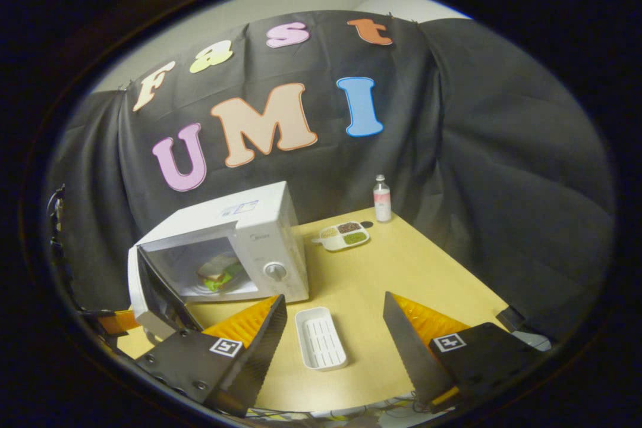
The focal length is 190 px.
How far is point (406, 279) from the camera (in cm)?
40.7
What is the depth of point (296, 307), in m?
0.39
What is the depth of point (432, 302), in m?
0.32
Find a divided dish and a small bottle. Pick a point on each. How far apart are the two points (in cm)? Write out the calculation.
Divided dish: at (343, 235), depth ≈ 62.6 cm
Small bottle: at (381, 199), depth ≈ 62.3 cm
Gap across the image ≈ 19.0 cm
Depth gap = 62.6 - 62.3 = 0.3 cm
Total distance = √(gap across the image² + depth gap²) = √(19.0² + 0.3²) = 19.0 cm
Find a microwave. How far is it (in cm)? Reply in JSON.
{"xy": [248, 232], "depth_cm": 30.6}
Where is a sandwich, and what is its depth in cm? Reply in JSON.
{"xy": [218, 273], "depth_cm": 41.7}
